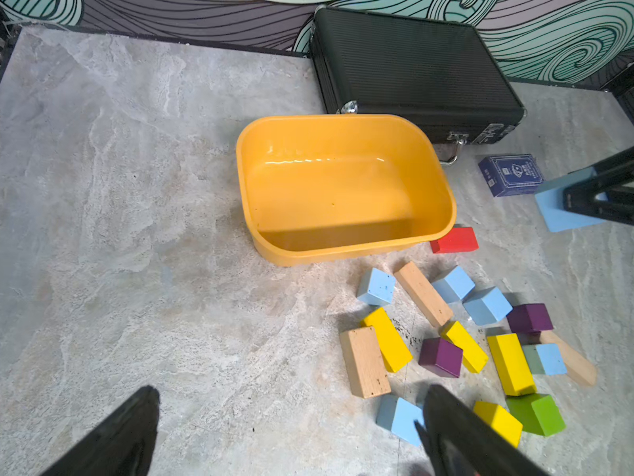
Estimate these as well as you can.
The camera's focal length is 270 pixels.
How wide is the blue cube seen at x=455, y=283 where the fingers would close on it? Around 3.9 centimetres
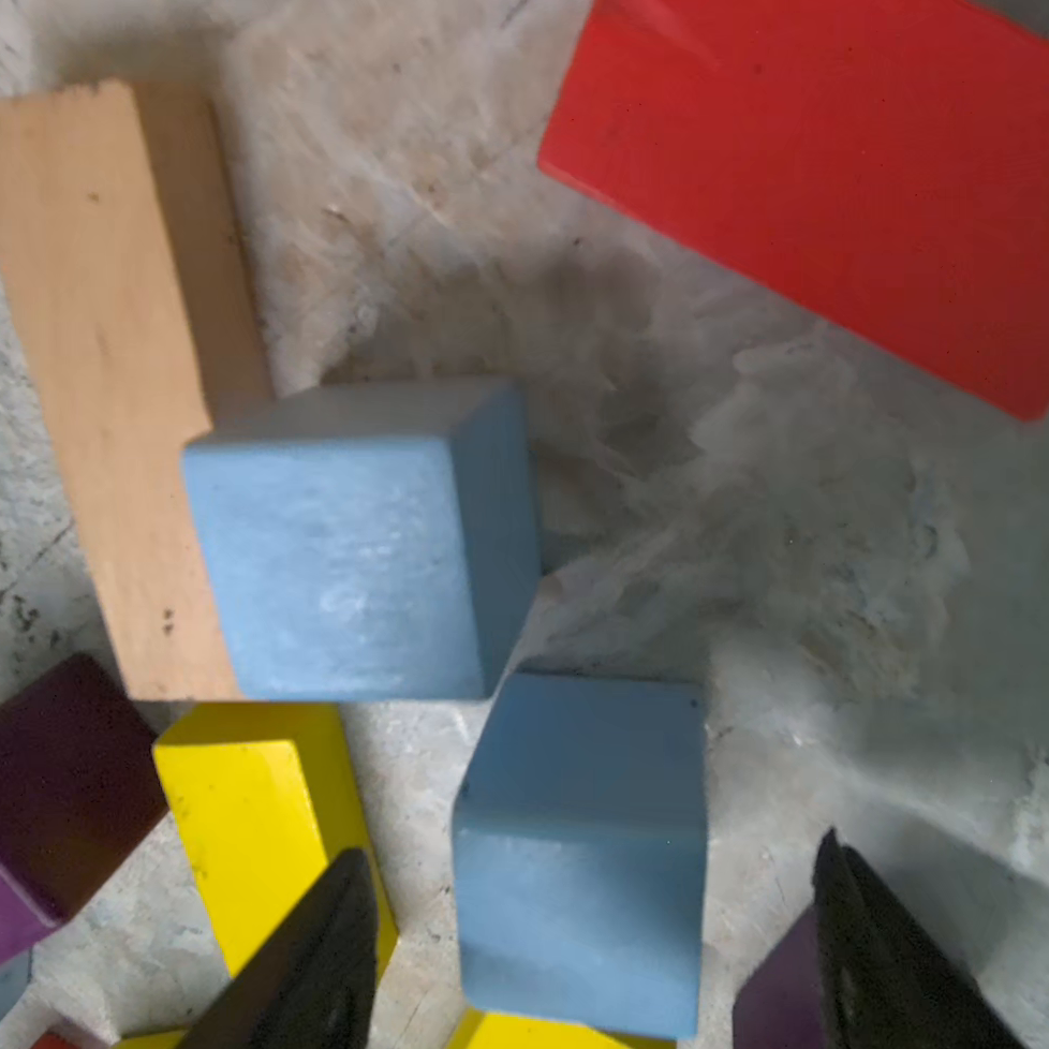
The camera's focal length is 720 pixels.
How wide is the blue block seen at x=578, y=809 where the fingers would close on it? Around 3.0 centimetres
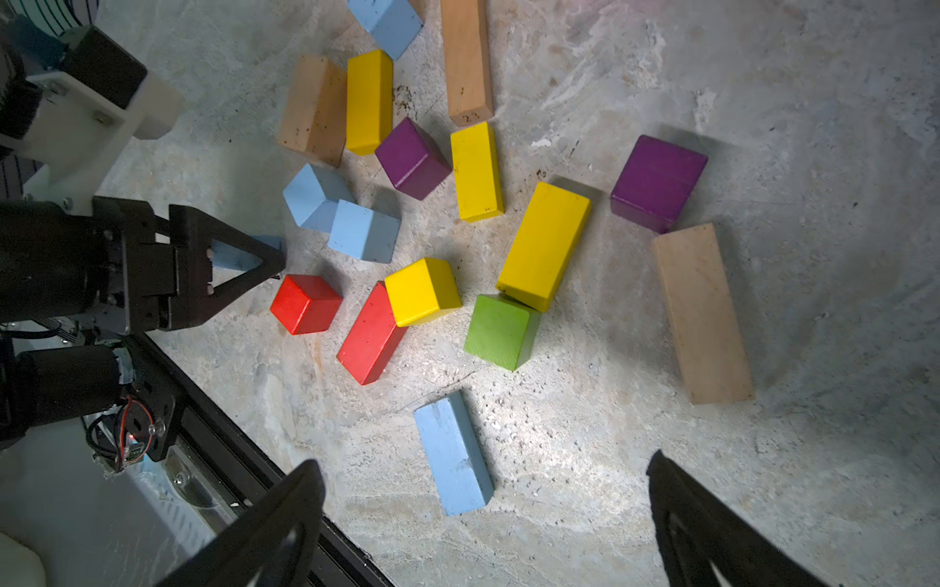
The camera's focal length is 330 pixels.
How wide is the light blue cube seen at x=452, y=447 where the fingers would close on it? Around 3.2 centimetres
